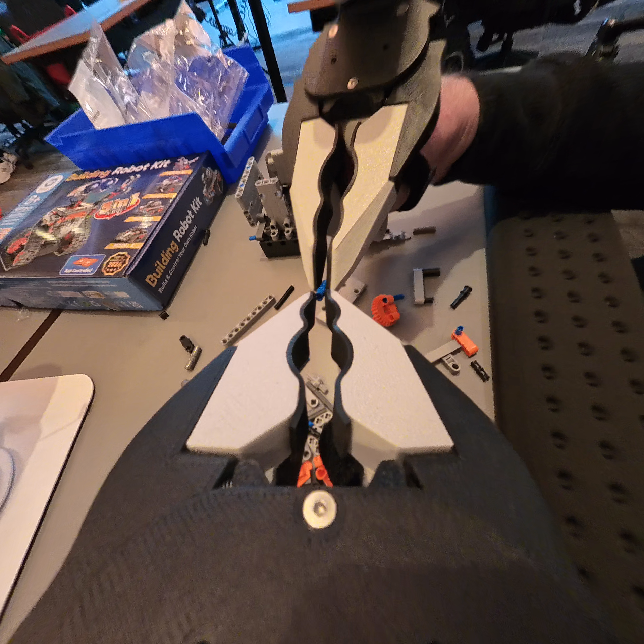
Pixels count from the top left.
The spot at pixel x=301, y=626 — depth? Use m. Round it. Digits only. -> 0.04
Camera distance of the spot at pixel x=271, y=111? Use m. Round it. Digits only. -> 0.53
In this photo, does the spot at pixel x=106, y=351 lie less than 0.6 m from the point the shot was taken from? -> Yes
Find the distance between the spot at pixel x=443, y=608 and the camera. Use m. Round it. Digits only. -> 0.04
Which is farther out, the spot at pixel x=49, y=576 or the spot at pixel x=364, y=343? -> spot at pixel x=49, y=576
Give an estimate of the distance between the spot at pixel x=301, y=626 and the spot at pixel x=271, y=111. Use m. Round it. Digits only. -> 0.68
